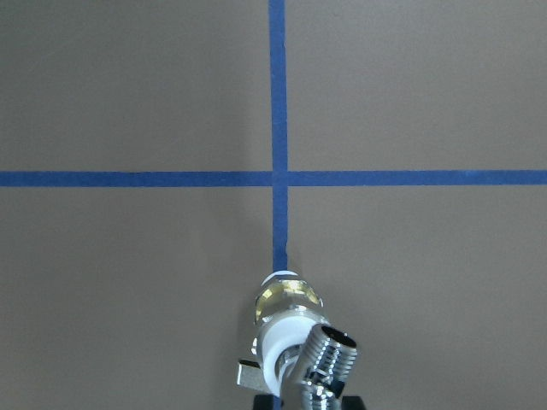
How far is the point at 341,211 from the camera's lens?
0.26 metres

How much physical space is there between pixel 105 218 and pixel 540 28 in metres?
0.30

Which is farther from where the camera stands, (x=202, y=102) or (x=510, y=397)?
(x=510, y=397)

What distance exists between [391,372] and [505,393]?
3.32 inches

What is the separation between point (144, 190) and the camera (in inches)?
9.95

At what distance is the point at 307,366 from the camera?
0.15 metres

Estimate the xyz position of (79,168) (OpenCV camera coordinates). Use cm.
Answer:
(-12.3, -2.2, 25.0)

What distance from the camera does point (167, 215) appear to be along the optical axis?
0.837 feet

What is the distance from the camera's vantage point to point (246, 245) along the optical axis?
0.26 metres

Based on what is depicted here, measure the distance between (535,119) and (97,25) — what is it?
0.924 ft

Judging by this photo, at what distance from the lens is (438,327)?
0.883 ft

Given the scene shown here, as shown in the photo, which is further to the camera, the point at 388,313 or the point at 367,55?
the point at 388,313

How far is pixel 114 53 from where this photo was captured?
24.2 cm

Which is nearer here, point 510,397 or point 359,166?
point 359,166

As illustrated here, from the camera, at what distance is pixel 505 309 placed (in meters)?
0.27

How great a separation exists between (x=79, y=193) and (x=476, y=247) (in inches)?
10.31

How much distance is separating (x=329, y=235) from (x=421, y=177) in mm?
71

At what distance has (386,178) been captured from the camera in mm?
256

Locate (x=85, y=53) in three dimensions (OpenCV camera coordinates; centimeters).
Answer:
(-11.6, -9.2, 24.1)

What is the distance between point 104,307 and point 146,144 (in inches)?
4.38

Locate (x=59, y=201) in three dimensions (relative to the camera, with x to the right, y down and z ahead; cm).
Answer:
(-13.7, -0.2, 25.2)
